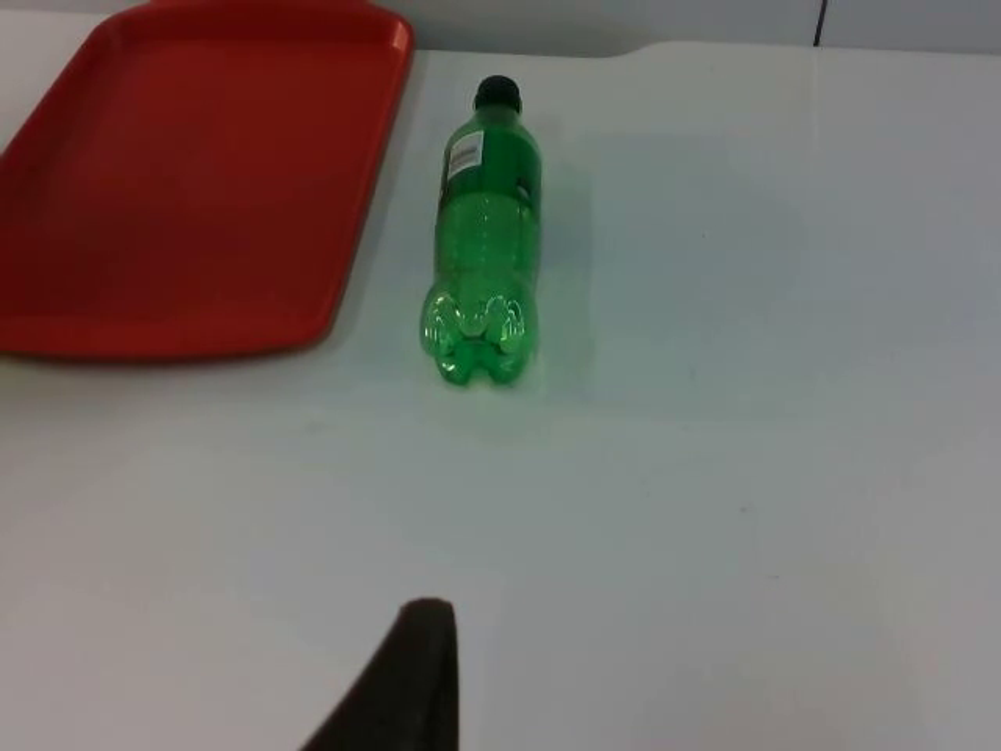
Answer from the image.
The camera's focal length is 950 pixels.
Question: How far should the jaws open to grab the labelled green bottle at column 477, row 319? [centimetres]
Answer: 5.7

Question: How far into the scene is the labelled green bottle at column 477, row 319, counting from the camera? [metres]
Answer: 0.479

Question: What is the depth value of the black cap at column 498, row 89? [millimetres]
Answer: 614

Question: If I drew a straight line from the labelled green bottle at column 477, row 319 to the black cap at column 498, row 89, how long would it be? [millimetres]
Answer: 209

